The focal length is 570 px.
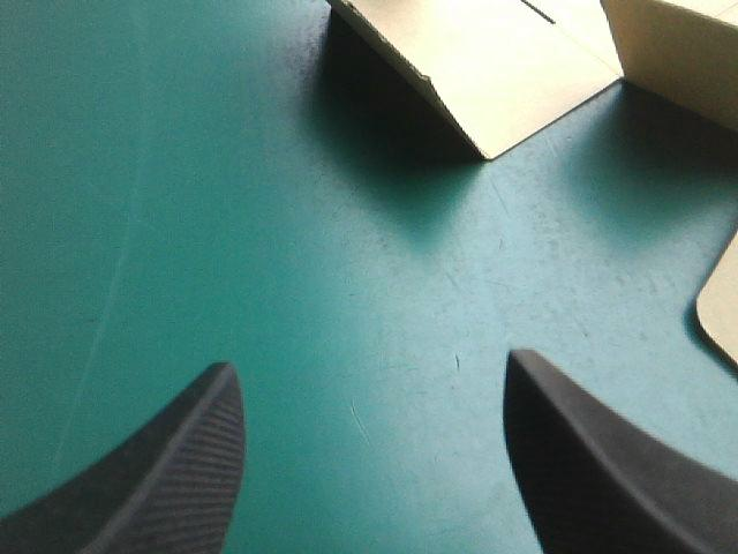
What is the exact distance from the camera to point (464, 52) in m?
0.368

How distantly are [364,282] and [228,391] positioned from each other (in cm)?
18.9

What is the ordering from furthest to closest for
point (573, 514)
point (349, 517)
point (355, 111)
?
point (355, 111) → point (349, 517) → point (573, 514)

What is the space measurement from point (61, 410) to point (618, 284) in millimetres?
278

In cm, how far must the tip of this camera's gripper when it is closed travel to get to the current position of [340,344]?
16.2

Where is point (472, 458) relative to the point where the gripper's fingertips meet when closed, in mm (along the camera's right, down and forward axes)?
(45, 60, 129)

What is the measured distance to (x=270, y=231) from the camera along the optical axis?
1.042 ft

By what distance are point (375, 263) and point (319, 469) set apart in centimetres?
10.4

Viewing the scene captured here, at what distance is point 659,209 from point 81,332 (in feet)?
1.008

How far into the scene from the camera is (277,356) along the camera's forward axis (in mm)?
281

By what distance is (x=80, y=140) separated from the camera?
366mm

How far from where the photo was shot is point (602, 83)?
344 mm

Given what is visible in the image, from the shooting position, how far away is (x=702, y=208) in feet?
0.977

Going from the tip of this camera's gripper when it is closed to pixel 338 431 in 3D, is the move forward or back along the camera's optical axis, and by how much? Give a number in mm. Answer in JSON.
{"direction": "forward", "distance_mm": 141}

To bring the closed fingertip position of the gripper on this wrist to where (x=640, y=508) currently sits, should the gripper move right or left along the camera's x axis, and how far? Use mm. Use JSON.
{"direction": "right", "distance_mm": 29}

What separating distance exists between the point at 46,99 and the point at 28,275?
0.444 ft

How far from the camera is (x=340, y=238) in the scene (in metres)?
0.310

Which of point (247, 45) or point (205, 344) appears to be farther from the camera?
point (247, 45)

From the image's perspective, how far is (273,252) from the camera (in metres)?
0.311

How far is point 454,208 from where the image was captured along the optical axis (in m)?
0.312

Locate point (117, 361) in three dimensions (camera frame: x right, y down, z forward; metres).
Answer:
(-0.124, 0.057, 0.289)

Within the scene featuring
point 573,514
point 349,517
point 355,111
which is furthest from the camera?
point 355,111

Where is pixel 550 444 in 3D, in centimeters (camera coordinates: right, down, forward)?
(3.0, 3.2, 9.3)

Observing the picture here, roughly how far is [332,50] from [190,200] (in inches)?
5.51

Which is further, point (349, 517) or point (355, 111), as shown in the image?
point (355, 111)

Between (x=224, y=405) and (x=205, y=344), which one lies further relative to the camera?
(x=205, y=344)

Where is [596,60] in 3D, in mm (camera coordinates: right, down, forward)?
(142, -115, 353)
